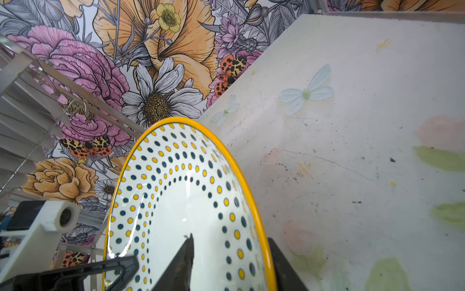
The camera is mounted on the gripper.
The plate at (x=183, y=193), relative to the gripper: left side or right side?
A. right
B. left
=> B
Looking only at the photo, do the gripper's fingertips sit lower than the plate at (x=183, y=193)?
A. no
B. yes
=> B
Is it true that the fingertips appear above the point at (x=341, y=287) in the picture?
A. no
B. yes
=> B
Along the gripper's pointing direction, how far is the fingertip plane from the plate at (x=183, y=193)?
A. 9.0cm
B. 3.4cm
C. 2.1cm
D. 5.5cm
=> D
